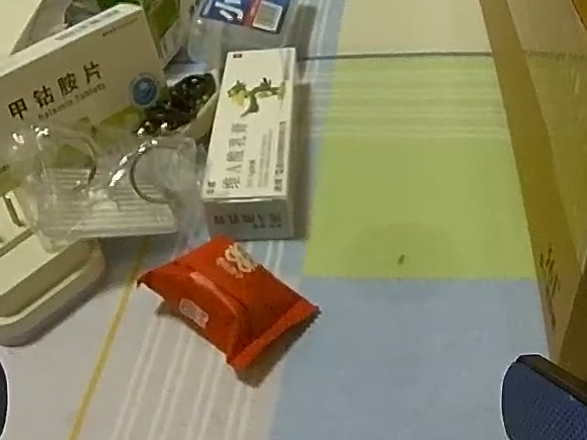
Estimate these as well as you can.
Q: Suppose a caption reads 'the white charger plug appears on the right side of the red snack packet at x=228, y=294'. Is the caption in error?
(1) yes
(2) no
A: (1) yes
Q: Tap the red snack packet at x=228, y=294 on its left side, camera view. Does the red snack packet at x=228, y=294 end up closer or farther, relative to the white charger plug?
(1) farther
(2) closer
A: (1) farther
Q: When the white-green medicine box at x=46, y=112 is dragged toward the photo's centre, which side of it trails, left or right?
(1) right
(2) left
A: (2) left
